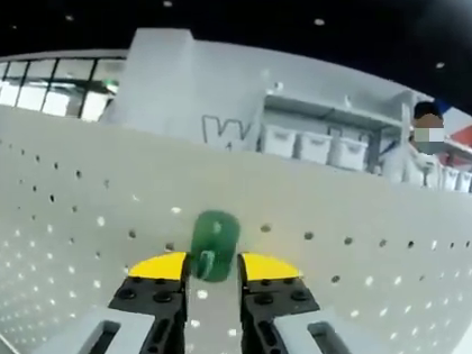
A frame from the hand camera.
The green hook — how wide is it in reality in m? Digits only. 0.026
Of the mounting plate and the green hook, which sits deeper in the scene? mounting plate
